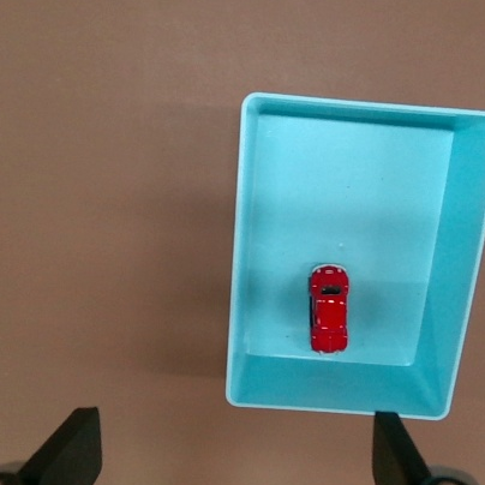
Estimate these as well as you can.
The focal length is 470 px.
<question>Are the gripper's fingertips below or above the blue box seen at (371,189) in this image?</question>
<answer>below</answer>
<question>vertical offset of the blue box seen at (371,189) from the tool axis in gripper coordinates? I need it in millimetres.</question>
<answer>up: 91 mm</answer>
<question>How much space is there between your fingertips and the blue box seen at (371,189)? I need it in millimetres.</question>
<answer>416 mm</answer>
